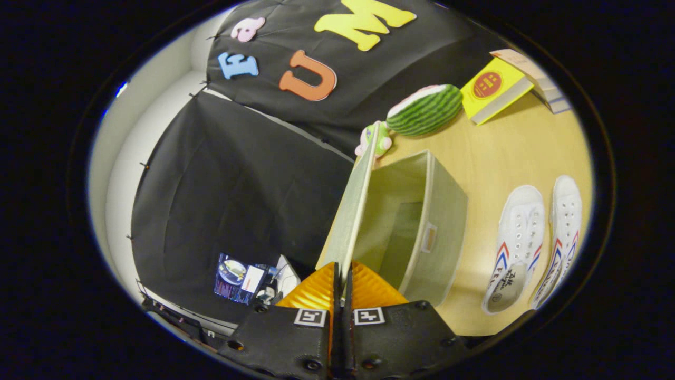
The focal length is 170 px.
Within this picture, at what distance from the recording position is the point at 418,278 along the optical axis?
0.172m

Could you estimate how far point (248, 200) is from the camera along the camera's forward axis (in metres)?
1.051

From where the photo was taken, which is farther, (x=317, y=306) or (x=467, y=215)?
(x=467, y=215)

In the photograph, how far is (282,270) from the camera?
0.965 m

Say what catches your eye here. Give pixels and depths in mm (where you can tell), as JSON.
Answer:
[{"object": "wooden table", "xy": [501, 153]}, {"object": "storage box lid", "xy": [354, 210]}, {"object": "yellow book", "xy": [493, 87]}, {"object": "open fabric storage box", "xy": [422, 226], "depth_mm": 183}]

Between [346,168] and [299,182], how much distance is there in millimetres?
396

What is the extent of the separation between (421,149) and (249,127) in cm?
117.9

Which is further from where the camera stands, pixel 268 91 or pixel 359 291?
pixel 268 91

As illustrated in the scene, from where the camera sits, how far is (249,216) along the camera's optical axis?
1046 millimetres

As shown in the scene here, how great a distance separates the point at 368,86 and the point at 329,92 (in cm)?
24.3

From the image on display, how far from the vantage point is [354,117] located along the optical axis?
953 mm

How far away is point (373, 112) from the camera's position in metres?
0.854

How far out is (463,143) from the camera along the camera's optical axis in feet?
1.180

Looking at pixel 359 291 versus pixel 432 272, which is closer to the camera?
pixel 359 291

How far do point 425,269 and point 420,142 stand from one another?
1.640 feet

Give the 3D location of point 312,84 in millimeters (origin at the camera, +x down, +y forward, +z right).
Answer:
(-735, 781, -171)

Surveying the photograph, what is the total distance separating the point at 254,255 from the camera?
1.027 meters

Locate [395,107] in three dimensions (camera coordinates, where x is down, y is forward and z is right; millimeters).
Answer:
(-356, 506, 184)
